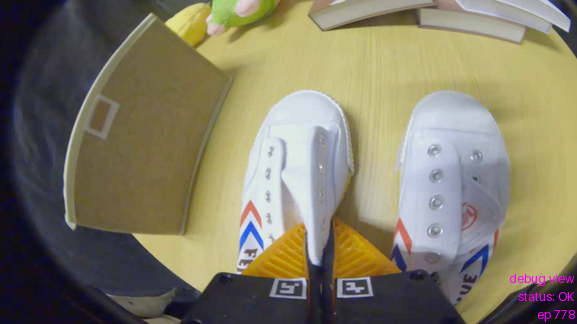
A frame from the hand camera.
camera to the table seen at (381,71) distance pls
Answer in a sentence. Relative to the camera, the table seen at (381,71) sits at a depth of 190 mm.
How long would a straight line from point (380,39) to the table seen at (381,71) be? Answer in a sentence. A straight line from point (380,39) to the table seen at (381,71) would be 61 mm long.
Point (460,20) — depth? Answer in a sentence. The depth at point (460,20) is 128 mm.
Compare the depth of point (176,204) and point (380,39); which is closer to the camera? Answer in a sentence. Between point (176,204) and point (380,39), the one that comes first in depth is point (380,39).
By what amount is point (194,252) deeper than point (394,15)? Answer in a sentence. From the camera, point (194,252) is more distant than point (394,15) by 67 mm.
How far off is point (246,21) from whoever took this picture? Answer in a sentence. Point (246,21) lies at roughly 292 mm from the camera.
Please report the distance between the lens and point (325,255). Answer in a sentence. In camera coordinates, point (325,255) has a depth of 105 mm.
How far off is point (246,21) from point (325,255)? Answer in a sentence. Taking depth into account, point (325,255) and point (246,21) are 411 mm apart.
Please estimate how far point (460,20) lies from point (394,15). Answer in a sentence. Measured point to point, point (460,20) and point (394,15) are 97 mm apart.
